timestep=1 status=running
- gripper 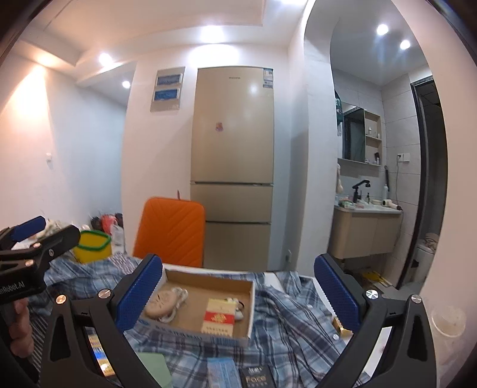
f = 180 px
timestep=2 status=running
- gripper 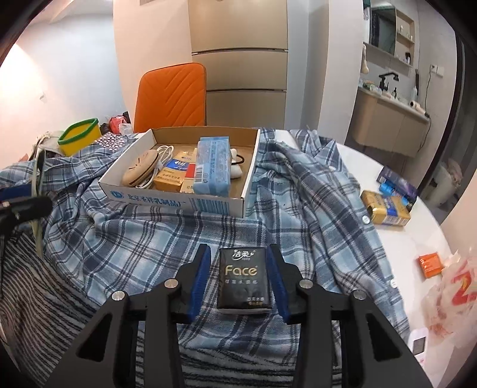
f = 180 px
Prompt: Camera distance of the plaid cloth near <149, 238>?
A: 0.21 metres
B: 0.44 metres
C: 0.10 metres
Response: A: 0.21 metres

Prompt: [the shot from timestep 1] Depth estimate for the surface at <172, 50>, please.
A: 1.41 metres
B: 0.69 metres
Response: A: 1.41 metres

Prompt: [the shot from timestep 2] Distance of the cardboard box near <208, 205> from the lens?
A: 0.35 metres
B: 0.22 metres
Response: B: 0.22 metres

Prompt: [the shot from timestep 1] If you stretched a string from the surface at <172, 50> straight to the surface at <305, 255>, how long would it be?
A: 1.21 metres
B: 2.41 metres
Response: B: 2.41 metres

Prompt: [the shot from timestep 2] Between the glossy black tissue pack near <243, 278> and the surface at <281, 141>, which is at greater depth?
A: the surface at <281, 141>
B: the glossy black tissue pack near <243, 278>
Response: A: the surface at <281, 141>

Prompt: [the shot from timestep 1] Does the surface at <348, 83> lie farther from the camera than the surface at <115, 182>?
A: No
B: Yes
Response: A: No

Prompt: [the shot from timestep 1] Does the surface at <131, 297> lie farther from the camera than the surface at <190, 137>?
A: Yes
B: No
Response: B: No

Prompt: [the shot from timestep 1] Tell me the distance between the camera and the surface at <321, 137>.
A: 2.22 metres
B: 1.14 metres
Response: B: 1.14 metres

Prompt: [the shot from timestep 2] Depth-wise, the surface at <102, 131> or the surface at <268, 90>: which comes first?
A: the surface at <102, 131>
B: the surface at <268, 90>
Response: B: the surface at <268, 90>

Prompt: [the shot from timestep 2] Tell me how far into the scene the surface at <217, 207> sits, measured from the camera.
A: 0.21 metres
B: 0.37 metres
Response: A: 0.21 metres

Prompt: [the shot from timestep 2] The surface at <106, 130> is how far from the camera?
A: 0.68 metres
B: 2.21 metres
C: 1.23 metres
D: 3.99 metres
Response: B: 2.21 metres

